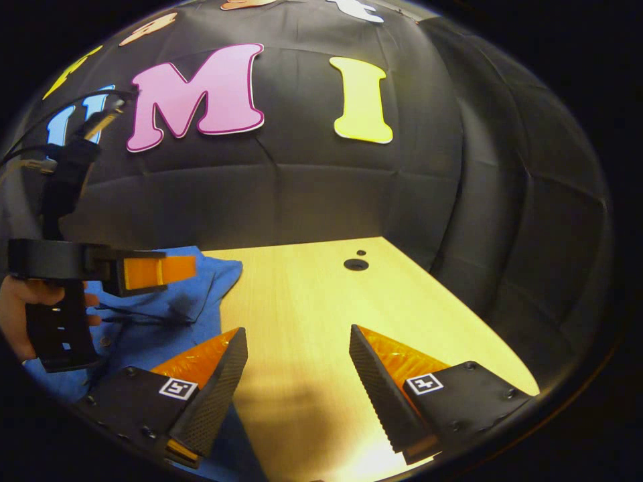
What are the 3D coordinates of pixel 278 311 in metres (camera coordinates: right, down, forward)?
(-0.060, 0.115, 0.287)

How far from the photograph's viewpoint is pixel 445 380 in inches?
2.41

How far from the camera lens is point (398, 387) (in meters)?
0.068

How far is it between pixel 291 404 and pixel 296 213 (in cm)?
45.4

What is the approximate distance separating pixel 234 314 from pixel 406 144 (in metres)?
0.560

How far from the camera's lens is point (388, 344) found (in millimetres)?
111

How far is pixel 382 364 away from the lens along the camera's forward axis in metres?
0.090

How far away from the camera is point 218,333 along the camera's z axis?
0.227m

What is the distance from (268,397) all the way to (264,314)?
14.2cm

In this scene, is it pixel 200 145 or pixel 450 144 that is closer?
pixel 200 145

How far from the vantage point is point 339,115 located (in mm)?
405

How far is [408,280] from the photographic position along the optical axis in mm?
358

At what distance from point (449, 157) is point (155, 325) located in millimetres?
785

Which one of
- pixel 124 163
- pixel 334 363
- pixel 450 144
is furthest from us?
pixel 450 144

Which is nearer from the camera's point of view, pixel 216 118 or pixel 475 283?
pixel 216 118

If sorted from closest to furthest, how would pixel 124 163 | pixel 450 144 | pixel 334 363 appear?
pixel 334 363 → pixel 124 163 → pixel 450 144

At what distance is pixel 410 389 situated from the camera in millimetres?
61

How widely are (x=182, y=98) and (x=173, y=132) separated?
0.336 ft

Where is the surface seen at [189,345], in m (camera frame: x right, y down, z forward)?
(-0.158, 0.148, 0.197)

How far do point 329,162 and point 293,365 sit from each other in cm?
45.0

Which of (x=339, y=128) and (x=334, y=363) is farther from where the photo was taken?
(x=339, y=128)

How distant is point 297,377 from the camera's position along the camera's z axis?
18.1 cm

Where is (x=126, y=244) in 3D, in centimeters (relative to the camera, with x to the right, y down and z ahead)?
(-59.1, 0.8, 45.4)
